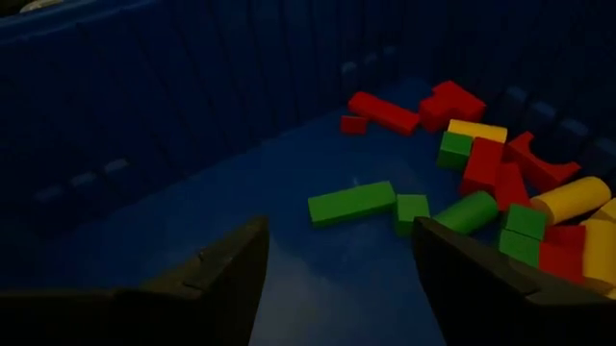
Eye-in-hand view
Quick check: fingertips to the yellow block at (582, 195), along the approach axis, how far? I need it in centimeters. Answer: About 16.5 cm.
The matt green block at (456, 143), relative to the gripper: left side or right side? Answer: The matt green block at (456, 143)? right.
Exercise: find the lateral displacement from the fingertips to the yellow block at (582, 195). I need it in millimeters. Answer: Around 241 mm to the right.
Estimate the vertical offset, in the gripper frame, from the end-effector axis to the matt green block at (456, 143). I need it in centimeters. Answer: It's 3.2 cm down.
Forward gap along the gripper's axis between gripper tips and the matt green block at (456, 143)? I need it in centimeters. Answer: Estimated 23.4 cm.
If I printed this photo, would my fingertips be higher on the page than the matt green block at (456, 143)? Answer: No.
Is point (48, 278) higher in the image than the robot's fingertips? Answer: No.
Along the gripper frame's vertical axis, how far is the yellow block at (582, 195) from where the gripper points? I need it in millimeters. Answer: It's 63 mm down in the gripper's frame.
